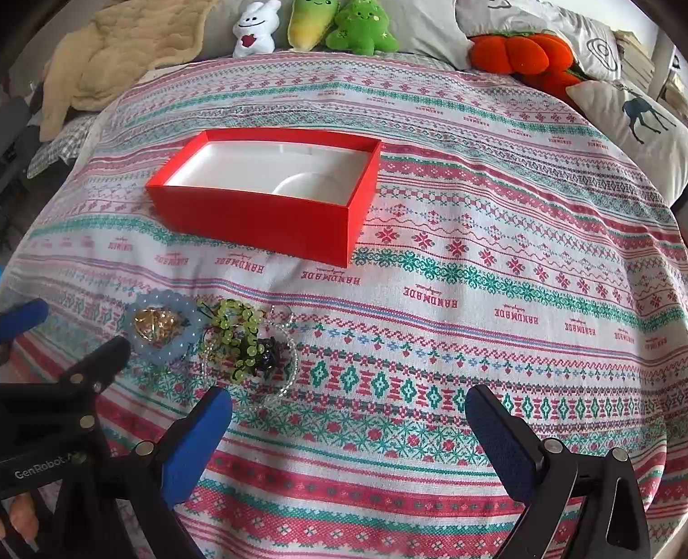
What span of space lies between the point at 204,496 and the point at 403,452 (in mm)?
119

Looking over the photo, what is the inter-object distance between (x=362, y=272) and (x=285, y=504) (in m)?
0.16

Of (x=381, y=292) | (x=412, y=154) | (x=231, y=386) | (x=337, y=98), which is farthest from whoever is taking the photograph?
(x=337, y=98)

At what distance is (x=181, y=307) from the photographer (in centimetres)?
18.3

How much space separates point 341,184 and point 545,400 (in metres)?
0.22

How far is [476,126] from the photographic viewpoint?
330mm

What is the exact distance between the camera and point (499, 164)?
28.3 cm

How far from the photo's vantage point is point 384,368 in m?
0.16

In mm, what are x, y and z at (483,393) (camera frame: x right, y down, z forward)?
(52, 41, 88)

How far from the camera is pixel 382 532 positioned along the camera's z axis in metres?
0.10

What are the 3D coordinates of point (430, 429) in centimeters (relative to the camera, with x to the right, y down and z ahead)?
(4.9, 8.4, 13.6)

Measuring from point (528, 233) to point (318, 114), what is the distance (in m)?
0.27

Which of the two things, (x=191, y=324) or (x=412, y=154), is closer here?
(x=191, y=324)

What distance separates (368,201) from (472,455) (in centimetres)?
19.6

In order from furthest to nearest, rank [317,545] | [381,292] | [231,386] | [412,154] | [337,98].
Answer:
[337,98], [412,154], [381,292], [231,386], [317,545]

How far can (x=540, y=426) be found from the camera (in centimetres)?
13.5

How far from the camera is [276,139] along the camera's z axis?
0.744 ft

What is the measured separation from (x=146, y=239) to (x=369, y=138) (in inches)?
8.48

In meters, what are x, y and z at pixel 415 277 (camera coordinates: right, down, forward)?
(0.051, -0.002, 0.195)

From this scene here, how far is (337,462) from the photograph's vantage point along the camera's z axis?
0.402 feet

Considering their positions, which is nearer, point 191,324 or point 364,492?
point 364,492

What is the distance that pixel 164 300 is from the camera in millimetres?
188

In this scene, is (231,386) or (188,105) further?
(188,105)
